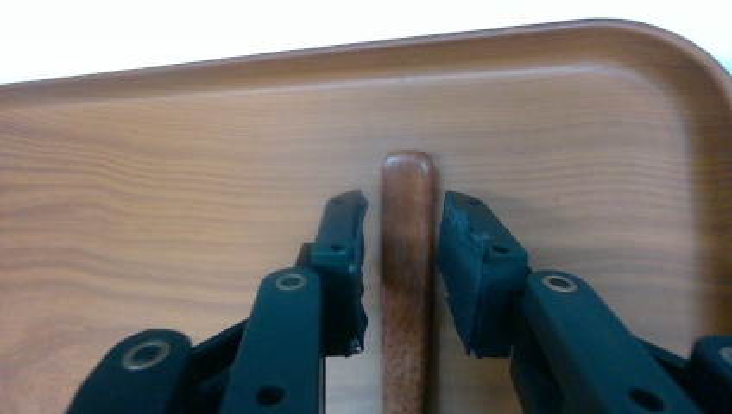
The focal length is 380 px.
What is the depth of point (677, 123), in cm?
10.0
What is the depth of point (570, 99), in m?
0.11
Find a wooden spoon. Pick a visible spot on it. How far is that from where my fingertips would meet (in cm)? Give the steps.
Where the fingertips would meet: pixel (395, 228), depth ≈ 11.2 cm
Wooden spoon: pixel (410, 259), depth ≈ 11.0 cm
Forward = object depth - fingertip depth = 11.0 - 11.2 = -0.2 cm
Right of the fingertips ≈ 0.4 cm
Down from the fingertips ≈ 0.9 cm
Total distance = √(forward² + right² + down²) = √((-0.2)² + 0.4² + 0.9²) = 1.0 cm
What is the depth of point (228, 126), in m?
0.15
